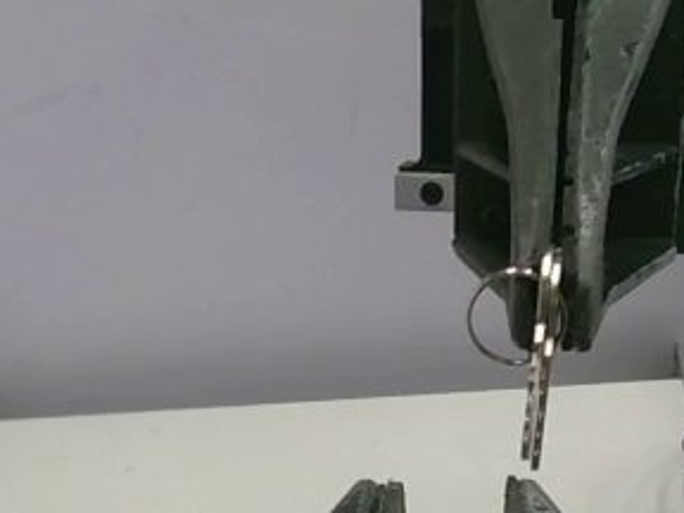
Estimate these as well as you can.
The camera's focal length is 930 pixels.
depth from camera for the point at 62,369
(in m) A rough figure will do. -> around 0.93 meters
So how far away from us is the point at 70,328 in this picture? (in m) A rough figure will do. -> around 0.90 meters
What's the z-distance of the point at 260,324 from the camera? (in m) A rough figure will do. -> around 0.87 meters
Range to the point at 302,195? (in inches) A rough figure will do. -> around 31 inches
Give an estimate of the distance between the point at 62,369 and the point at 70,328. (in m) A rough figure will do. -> around 0.05 meters
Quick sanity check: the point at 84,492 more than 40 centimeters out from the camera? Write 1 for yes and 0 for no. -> 1
